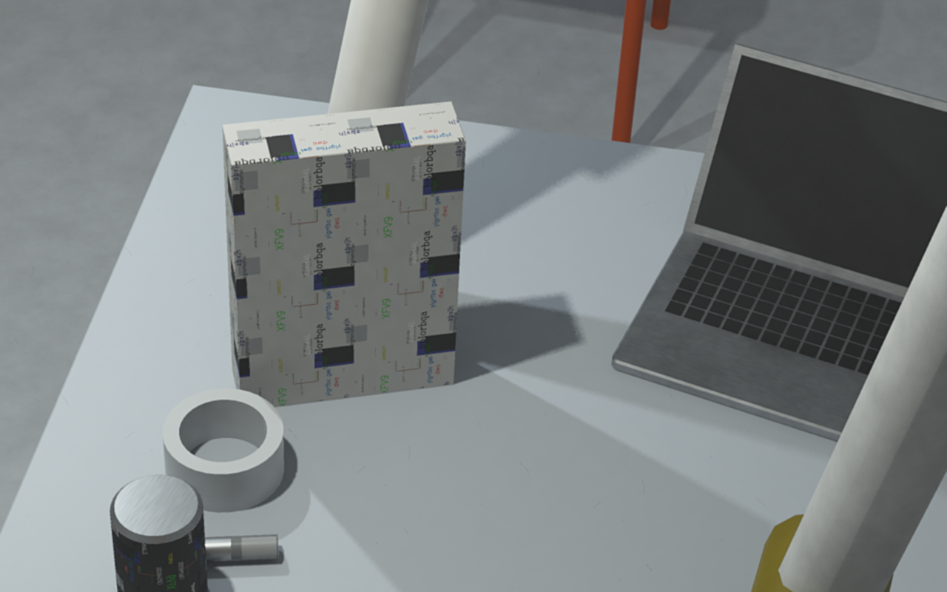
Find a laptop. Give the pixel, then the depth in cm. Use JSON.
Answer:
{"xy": [794, 243], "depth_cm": 218.8}

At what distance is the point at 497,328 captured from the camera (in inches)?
83.52

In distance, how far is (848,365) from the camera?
6.841 feet

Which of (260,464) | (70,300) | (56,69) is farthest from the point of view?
(56,69)

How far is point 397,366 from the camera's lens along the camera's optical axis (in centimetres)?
203.0

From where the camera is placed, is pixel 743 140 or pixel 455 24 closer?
pixel 743 140

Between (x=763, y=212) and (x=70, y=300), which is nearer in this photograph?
(x=763, y=212)

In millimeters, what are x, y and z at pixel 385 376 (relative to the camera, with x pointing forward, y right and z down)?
(2035, -80, 73)

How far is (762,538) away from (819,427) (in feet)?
0.47

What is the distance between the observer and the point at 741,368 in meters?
2.08

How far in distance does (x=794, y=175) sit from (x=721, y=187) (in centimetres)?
7.3

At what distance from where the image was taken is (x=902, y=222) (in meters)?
2.15

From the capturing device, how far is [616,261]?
2200mm

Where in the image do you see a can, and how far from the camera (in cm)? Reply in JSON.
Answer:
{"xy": [159, 536], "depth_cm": 176.3}

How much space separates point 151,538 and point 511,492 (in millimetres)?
351

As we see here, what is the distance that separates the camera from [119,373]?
2054 millimetres

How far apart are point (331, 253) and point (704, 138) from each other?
1.53m

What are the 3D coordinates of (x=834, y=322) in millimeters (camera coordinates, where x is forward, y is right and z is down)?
(2130, 343, 25)

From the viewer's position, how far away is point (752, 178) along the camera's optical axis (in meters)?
2.19
